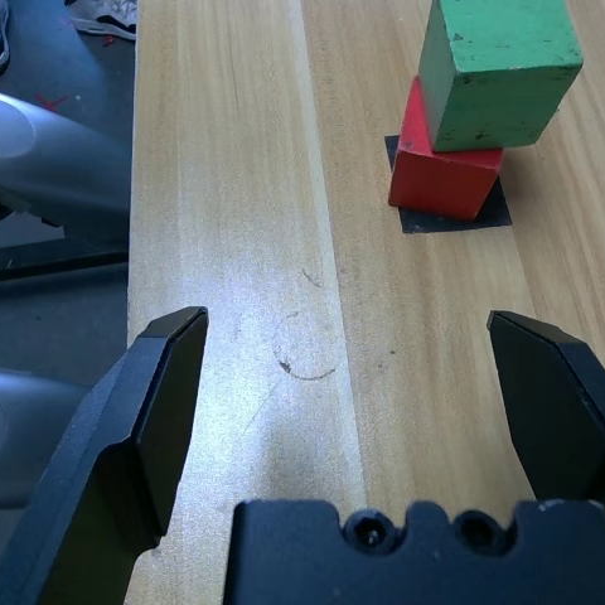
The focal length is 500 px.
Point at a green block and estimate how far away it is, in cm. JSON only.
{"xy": [499, 59], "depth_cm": 16.2}
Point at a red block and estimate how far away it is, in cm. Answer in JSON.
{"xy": [449, 183], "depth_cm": 20.8}
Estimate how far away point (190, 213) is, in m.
0.234
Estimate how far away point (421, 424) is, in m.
0.194
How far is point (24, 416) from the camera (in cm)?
33.9
